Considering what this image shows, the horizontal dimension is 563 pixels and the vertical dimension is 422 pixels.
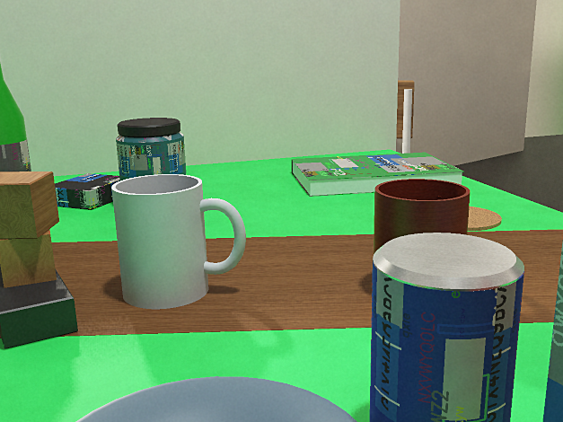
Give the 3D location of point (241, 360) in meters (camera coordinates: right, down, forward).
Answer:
(-0.028, 0.104, 0.431)

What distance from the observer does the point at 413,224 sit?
0.482m

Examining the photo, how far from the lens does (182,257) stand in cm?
51.1

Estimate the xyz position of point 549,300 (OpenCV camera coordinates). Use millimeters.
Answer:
(223, 74, 513)

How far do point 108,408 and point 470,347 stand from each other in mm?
201

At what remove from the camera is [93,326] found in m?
0.488

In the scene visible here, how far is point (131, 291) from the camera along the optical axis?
52.0 centimetres

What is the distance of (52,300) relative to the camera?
0.465 meters

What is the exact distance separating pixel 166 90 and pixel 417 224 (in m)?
0.669

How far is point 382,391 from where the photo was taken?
31.5 centimetres

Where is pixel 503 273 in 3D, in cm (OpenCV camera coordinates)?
(10.2, 2.9, 28.4)

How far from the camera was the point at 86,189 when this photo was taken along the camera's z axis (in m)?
0.820

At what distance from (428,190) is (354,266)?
10.7cm

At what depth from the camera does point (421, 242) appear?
0.327 metres

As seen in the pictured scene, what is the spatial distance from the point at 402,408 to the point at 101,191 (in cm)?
61.9

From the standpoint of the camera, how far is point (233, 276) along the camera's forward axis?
22.84 inches

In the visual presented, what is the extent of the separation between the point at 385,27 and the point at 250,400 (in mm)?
907
